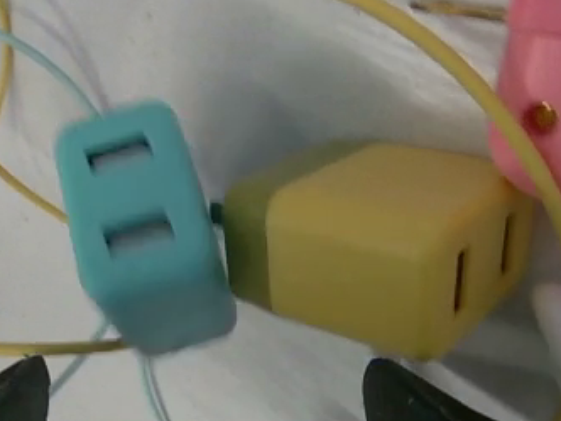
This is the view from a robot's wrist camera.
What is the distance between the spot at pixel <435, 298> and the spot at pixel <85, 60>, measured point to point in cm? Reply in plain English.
Going straight from the spot at pixel <435, 298> to the spot at pixel <85, 60> covers 14.2 centimeters.

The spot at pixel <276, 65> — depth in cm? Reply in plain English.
The spot at pixel <276, 65> lies at roughly 16.1 centimeters from the camera.

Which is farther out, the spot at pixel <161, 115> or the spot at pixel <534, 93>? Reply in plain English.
Ranking the spot at pixel <161, 115> and the spot at pixel <534, 93> by depth, the farther comes out as the spot at pixel <161, 115>.

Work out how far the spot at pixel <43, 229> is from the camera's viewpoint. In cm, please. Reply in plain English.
Relative to the camera, the spot at pixel <43, 229> sits at a depth of 25.7 centimeters.

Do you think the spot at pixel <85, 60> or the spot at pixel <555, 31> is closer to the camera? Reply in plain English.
Between the spot at pixel <85, 60> and the spot at pixel <555, 31>, the one closer to the camera is the spot at pixel <555, 31>.

